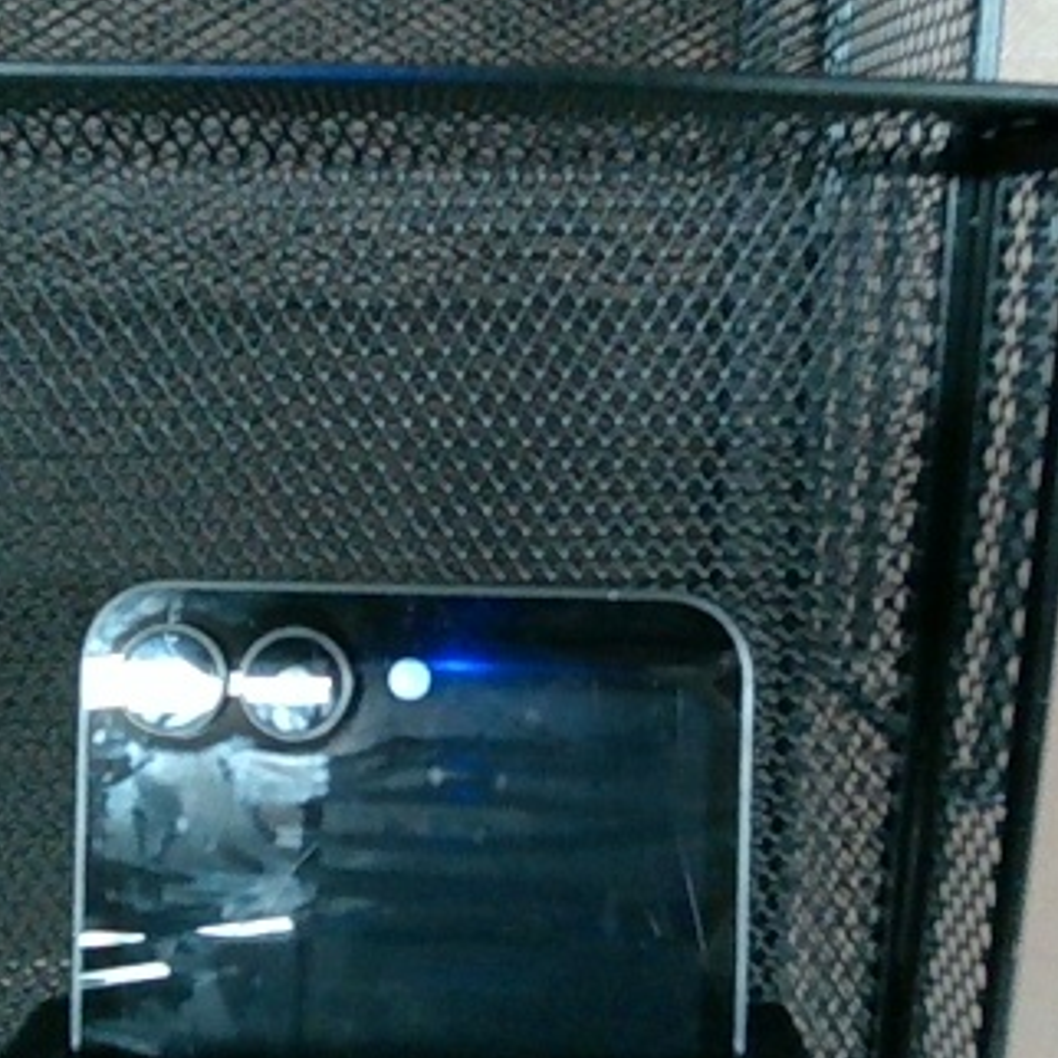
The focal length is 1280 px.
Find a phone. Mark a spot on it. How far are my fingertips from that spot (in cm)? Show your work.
Where the fingertips would meet: at (424, 1053), depth ≈ 16.4 cm
Phone: at (409, 997), depth ≈ 14.1 cm
Ahead = object depth − fingertip depth = 14.1 − 16.4 = -2.3 cm
Right of the fingertips ≈ 0.0 cm
Down from the fingertips ≈ -1.5 cm
Total distance = √(ahead² + right² + down²) = √((-2.3)² + 0.0² + (-1.5)²) = 2.7 cm
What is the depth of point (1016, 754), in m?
0.157
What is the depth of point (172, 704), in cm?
14.2
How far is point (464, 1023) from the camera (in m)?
0.141
